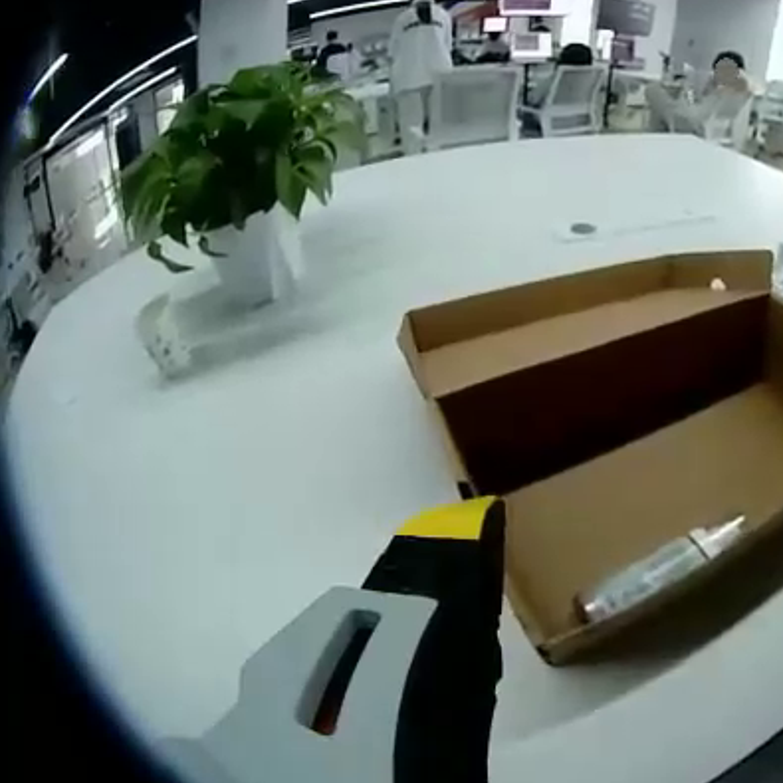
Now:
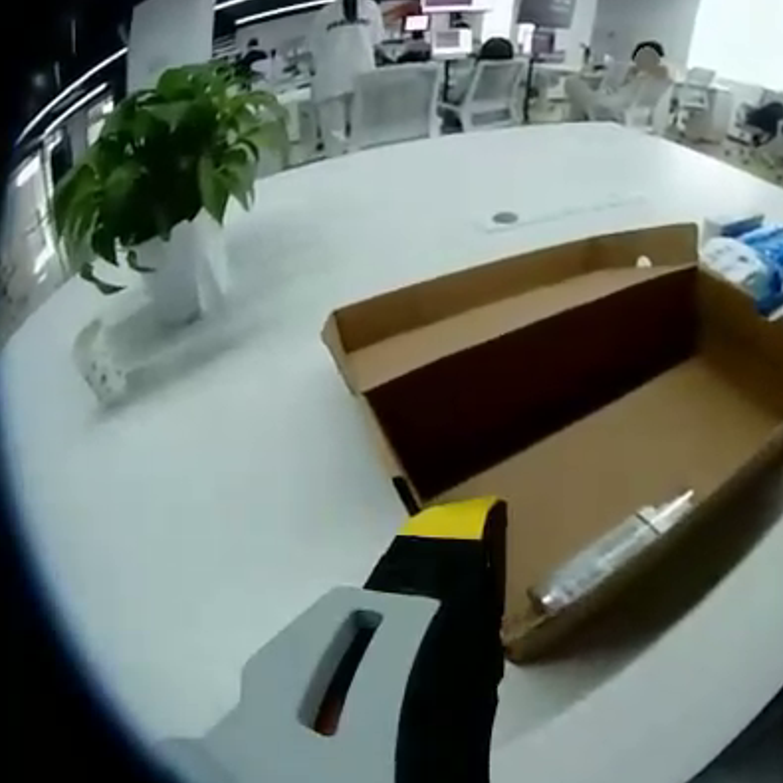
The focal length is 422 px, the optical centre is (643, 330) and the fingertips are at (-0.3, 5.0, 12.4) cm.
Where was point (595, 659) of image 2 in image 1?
[634, 666]
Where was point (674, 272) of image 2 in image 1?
[748, 299]
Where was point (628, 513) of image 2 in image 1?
[678, 533]
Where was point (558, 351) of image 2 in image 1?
[627, 371]
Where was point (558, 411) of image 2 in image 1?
[621, 427]
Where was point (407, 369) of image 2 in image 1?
[481, 379]
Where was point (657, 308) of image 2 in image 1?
[728, 333]
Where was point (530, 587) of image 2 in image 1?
[575, 596]
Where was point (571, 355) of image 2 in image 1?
[640, 376]
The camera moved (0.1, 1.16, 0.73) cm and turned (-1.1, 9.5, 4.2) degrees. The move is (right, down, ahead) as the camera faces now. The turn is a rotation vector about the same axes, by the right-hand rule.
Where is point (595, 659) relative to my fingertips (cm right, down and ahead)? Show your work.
Match in image 1: (634, 666)
Lens distortion: too large to triangulate
Depth by eye ≈ 18.2 cm
Right of the camera ≈ -2.7 cm
Down from the camera ≈ 18.4 cm
Offset = (right, down, depth) − fingertips = (-2.7, 18.4, 18.2) − (-0.3, 5.0, 12.4) = (-2.4, 13.4, 5.8) cm
If I closed now, would that point be between the fingertips? no
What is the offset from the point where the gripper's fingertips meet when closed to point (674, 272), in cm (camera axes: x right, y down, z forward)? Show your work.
Match in image 1: (748, 299)
Lens distortion: small
Without the rotation = (748, 299) rotated by (1.1, -9.5, -4.2) degrees = (673, 287)
Shift in y = 287 − 272 = 15 px
Pixels from centre = 287 − 330 = -43 px
Depth = (focal length × move down − pixels from centre × move ahead) ÷ shift = (422 × 1.16 − (-43) × 0.73) ÷ 15 = (489.52 − (-31.39)) ÷ 15 = 520.91 ÷ 15 = 34.7 cm
Right of the camera = (x − centre x) × depth ÷ focal length = (674 − 643) × 34.7 ÷ 422 = 2.5 cm
Down from the camera = (y − centre y) × depth ÷ focal length = (272 − 330) × 34.7 ÷ 422 = -4.8 cm
Offset = (right, down, depth) − fingertips = (2.5, -4.8, 34.7) − (-0.3, 5.0, 12.4) = (2.8, -9.8, 22.3) cm
If I closed now, would that point be between the fingertips? no
